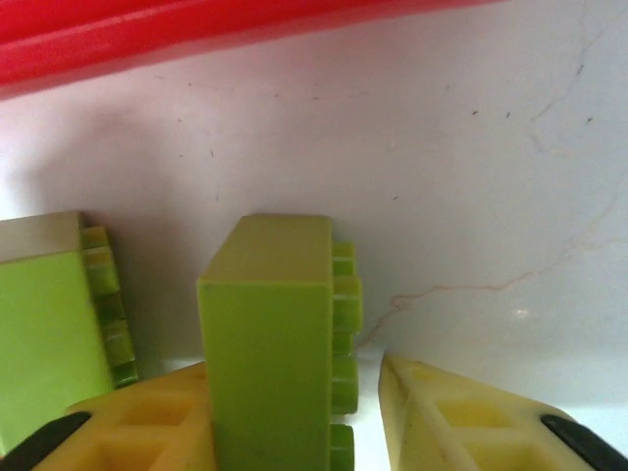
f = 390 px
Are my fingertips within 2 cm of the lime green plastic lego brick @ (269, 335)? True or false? False
